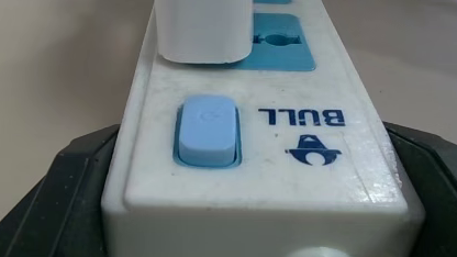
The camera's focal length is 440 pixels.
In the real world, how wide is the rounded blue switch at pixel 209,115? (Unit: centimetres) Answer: ~1 cm.
